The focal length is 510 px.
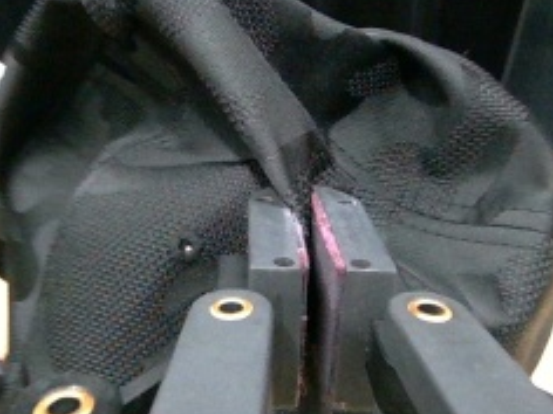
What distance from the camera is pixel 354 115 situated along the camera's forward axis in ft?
0.51

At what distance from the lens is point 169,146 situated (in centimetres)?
13.6

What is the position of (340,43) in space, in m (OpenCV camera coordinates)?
(0.018, -0.047, 0.147)

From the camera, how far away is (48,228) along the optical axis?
13.8cm

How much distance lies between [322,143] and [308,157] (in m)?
0.01

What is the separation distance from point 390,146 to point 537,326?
62mm

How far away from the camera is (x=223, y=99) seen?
0.371ft

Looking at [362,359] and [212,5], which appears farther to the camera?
[212,5]

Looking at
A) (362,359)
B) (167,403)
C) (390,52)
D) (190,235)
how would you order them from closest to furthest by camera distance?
(167,403) < (362,359) < (190,235) < (390,52)

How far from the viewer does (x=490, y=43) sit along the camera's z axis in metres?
1.48

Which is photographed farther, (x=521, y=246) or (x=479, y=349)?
(x=521, y=246)

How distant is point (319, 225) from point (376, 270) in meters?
0.02

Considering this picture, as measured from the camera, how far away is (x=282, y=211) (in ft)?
0.34

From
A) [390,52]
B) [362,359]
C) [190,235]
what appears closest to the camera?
[362,359]

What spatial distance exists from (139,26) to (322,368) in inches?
3.65

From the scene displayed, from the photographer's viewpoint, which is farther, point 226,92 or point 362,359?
point 226,92

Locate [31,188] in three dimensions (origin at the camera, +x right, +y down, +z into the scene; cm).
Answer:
(-7.3, -0.6, 14.9)

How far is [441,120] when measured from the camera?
14.2 centimetres

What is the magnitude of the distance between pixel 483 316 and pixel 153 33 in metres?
0.10

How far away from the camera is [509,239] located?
4.55 inches

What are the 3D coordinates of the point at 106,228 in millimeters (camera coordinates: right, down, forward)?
(-39, 5, 115)

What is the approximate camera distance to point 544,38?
139.6cm
